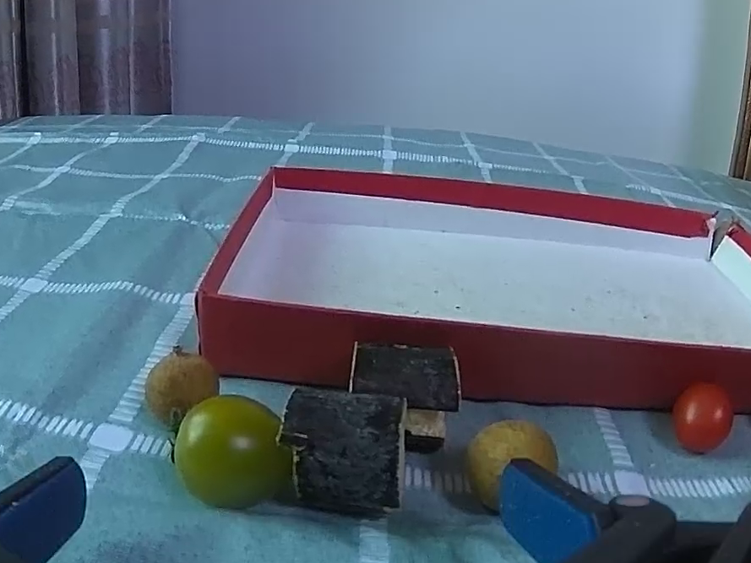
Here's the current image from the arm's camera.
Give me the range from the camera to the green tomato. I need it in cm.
16.2
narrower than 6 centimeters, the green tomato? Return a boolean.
True
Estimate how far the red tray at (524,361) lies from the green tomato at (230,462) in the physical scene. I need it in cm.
11.3
